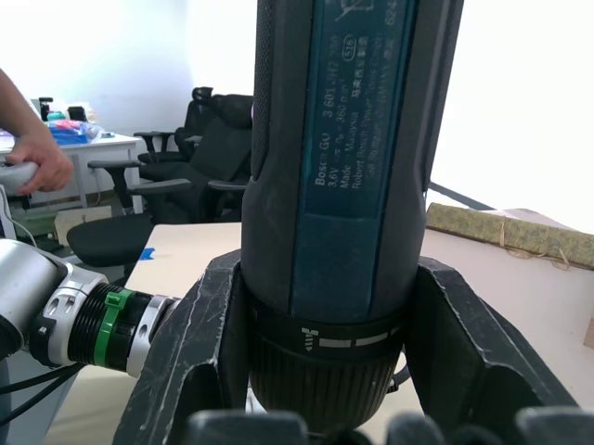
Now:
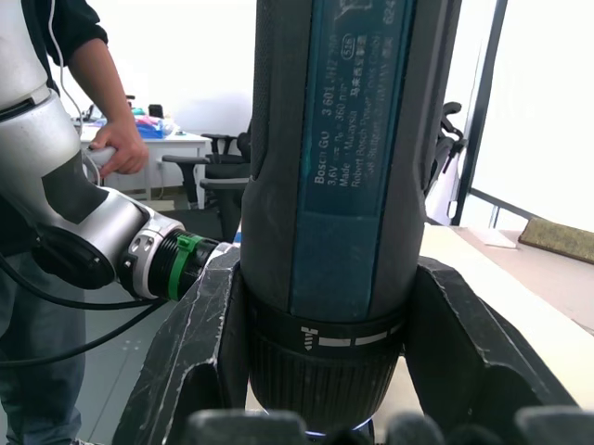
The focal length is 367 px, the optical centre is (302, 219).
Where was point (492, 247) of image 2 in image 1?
hidden
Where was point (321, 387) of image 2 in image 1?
on the gripper
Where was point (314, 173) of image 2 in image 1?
moved
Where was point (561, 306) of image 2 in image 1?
hidden
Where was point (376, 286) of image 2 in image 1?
on the gripper
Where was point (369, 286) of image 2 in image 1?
on the gripper
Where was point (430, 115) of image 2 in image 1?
on the gripper
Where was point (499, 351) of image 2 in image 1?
on the gripper
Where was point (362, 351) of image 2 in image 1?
on the gripper
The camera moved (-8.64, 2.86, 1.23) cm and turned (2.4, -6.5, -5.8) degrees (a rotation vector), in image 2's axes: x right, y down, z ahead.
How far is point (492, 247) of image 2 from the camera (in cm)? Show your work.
In image 1: hidden, so can't triangulate
Depth ≈ 61.7 cm
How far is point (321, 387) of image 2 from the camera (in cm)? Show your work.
In image 1: it moves with the camera, so can't triangulate
Depth ≈ 7.7 cm
